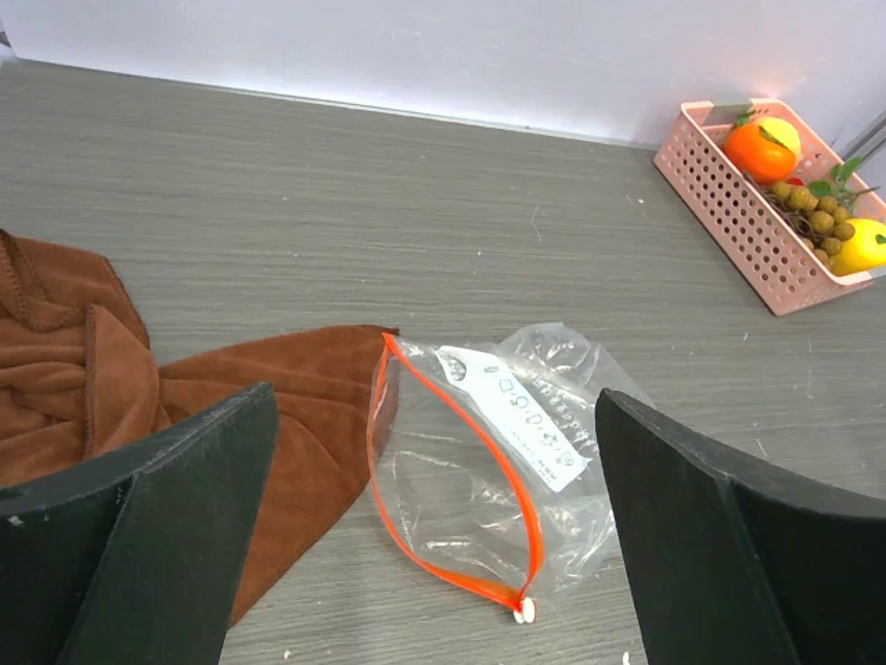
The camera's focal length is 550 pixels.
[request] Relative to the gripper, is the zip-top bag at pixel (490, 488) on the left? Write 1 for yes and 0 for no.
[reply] 0
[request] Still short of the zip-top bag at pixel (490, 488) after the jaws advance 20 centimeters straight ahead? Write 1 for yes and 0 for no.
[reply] 0
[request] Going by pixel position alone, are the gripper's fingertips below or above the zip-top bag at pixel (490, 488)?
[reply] above
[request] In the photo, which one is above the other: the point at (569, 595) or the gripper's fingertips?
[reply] the gripper's fingertips
